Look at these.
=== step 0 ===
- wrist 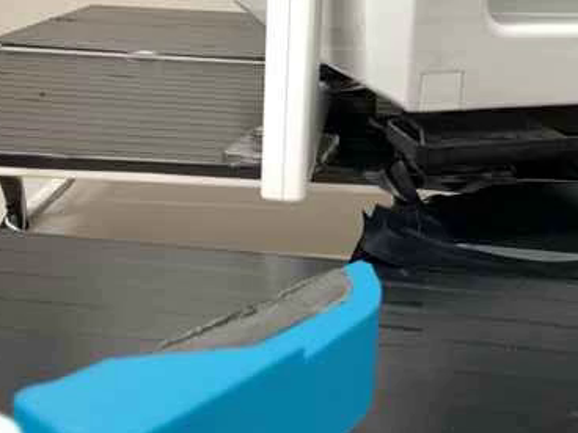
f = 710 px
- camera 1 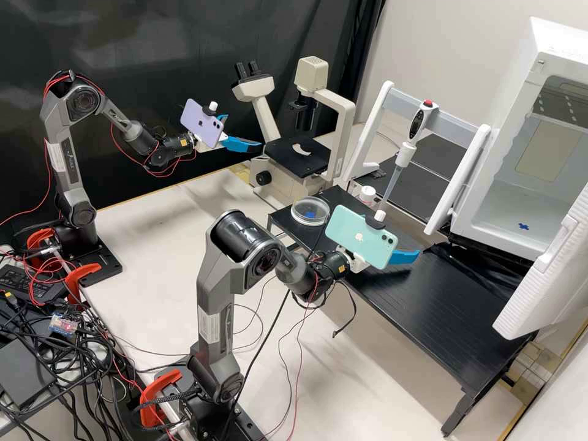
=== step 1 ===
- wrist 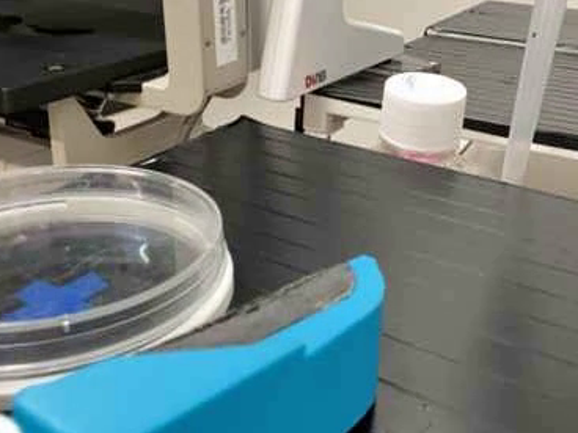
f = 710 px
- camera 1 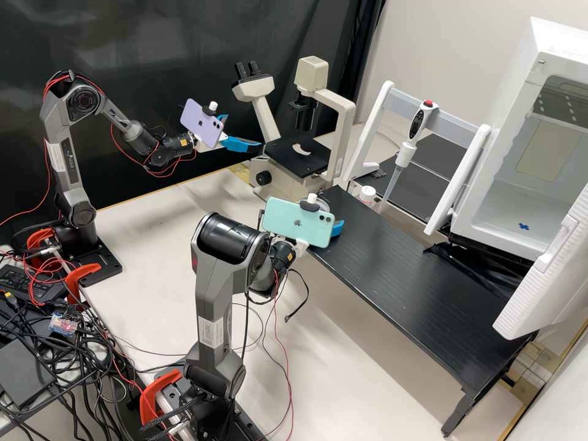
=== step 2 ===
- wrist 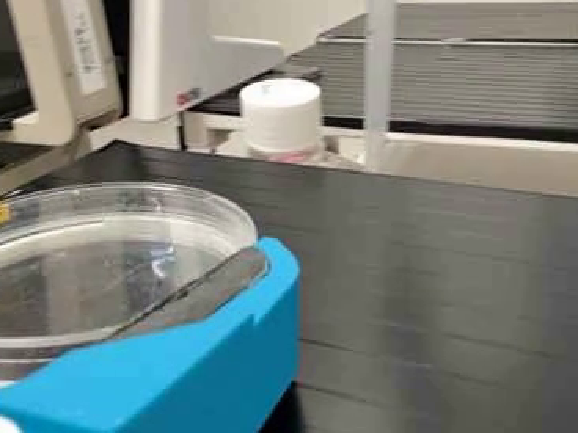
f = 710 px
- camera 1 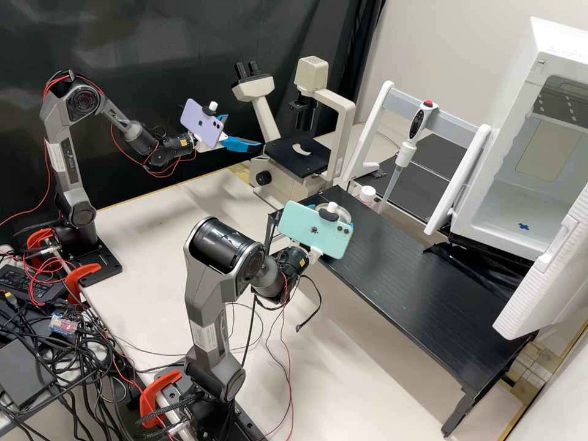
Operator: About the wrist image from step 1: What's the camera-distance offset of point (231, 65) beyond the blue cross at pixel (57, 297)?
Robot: About 20.1 centimetres.
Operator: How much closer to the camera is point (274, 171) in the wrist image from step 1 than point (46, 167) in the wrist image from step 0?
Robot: 7.7 centimetres.
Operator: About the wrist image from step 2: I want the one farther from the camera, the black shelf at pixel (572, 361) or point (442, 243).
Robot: Point (442, 243).
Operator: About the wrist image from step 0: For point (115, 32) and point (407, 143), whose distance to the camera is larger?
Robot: Point (115, 32).
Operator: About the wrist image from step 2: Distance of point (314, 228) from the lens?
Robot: About 28.0 centimetres.
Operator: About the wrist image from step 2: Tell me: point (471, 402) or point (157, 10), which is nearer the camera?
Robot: Point (471, 402).
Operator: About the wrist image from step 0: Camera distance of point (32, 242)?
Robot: About 29.4 centimetres.
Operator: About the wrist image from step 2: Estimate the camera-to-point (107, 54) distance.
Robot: About 41.4 centimetres.
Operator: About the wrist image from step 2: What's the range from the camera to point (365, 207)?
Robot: About 29.3 centimetres.
